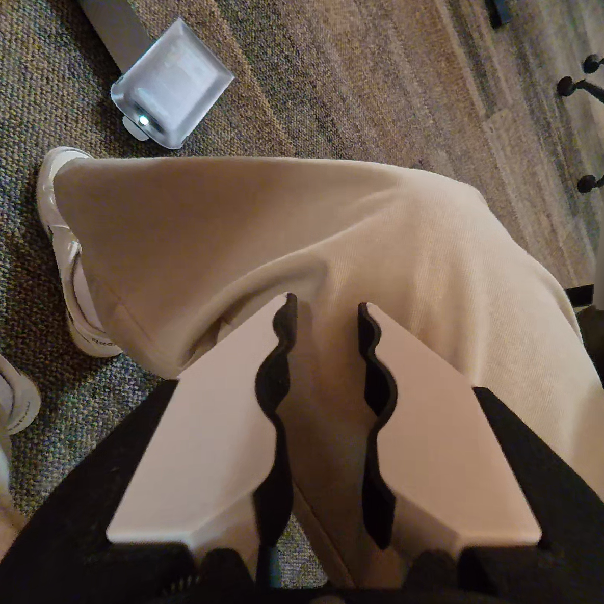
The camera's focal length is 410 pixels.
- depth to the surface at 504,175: 133 centimeters
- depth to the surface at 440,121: 117 centimeters
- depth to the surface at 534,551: 6 centimeters
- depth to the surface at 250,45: 85 centimeters
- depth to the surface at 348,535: 14 centimeters
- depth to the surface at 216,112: 78 centimeters
